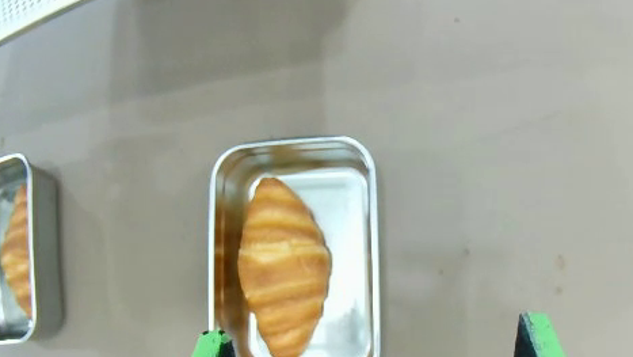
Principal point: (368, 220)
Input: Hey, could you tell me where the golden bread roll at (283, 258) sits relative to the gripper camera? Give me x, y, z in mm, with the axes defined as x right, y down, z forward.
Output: [-61, 28, 356]
